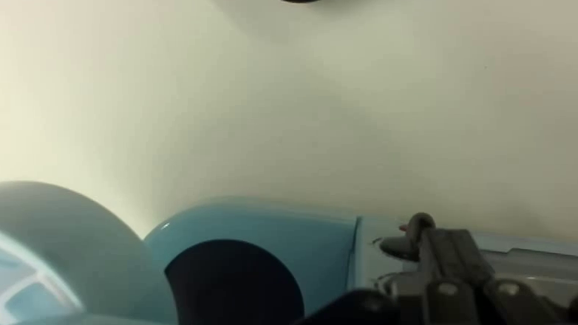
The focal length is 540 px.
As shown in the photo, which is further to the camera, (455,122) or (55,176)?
(55,176)

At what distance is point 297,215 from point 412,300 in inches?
8.15

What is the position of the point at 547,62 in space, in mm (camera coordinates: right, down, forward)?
(149, -58, 304)

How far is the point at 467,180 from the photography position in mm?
319

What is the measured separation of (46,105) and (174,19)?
0.313 feet

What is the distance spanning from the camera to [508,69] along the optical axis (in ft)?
1.010

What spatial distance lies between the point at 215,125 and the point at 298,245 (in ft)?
0.292

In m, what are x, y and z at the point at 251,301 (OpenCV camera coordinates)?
(-0.023, 0.087, 0.338)

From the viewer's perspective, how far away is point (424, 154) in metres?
0.320

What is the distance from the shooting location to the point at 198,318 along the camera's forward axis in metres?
0.342

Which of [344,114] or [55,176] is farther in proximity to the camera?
[55,176]

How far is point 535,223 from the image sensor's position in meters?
0.316

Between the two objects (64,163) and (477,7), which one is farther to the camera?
(64,163)

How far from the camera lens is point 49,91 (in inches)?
13.68

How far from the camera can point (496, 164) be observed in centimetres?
31.5

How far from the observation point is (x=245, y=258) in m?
0.339

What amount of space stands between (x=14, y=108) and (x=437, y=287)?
1.020ft

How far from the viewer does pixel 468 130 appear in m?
0.315

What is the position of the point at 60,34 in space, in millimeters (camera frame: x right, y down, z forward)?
(-134, -75, 342)

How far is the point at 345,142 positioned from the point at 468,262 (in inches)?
7.58

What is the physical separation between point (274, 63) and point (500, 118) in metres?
0.137
